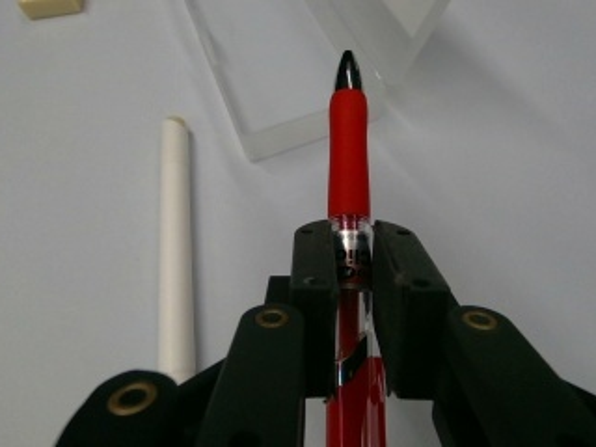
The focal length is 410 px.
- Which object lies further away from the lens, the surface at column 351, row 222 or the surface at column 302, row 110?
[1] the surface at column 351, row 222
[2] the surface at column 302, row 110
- 2
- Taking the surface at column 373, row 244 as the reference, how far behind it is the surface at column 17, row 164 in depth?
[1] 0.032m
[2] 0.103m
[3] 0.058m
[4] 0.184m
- 2
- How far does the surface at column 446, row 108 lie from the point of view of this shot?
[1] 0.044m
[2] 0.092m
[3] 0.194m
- 3
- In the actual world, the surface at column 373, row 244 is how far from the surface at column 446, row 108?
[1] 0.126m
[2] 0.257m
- 1
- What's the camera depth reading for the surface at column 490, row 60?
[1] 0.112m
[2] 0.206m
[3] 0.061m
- 2
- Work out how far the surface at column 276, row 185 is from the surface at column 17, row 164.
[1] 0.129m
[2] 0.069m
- 1
